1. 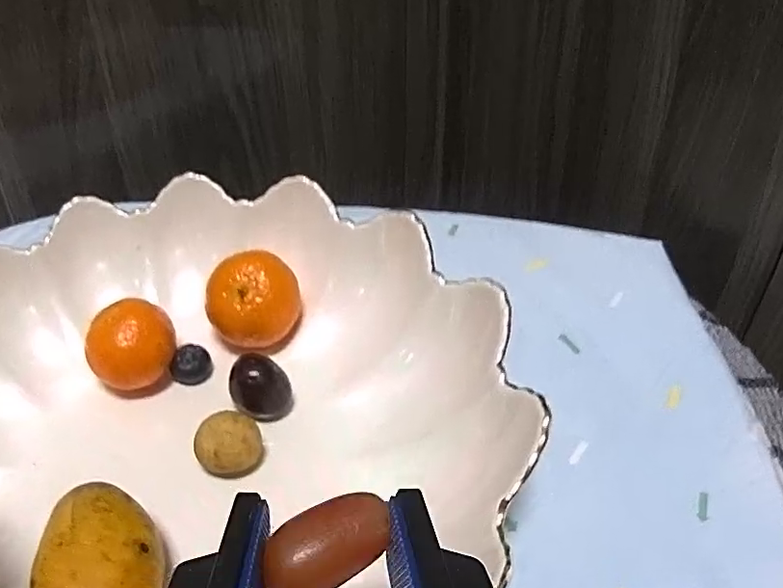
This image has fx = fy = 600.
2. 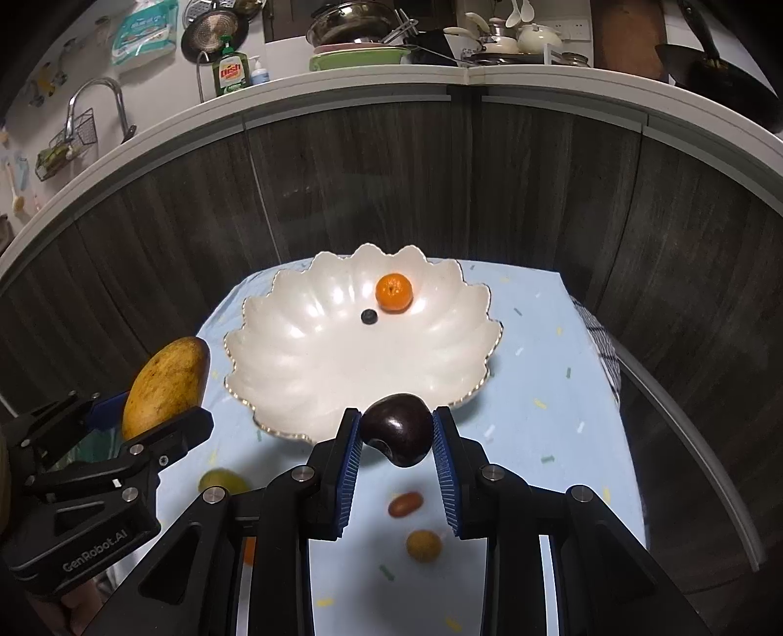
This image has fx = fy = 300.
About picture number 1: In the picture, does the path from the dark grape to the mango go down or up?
down
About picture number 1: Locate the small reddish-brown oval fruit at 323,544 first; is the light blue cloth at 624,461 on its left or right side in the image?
right
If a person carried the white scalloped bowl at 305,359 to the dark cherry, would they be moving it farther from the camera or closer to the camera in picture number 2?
closer
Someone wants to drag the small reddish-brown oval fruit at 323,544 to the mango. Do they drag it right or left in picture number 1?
left
